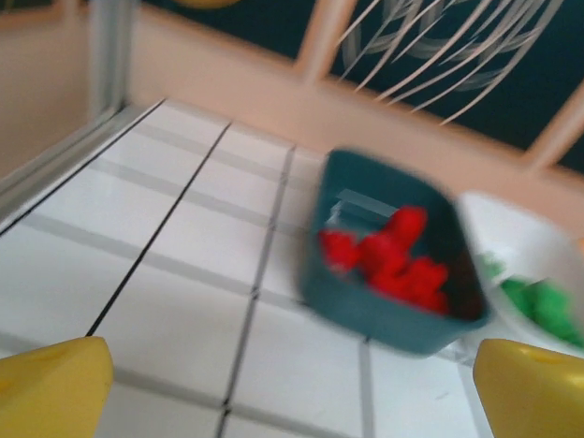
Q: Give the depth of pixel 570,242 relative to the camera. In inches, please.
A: 18.0 inches
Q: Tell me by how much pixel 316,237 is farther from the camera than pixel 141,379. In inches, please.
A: 2.6 inches
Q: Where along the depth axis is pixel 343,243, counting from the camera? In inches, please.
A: 14.6 inches
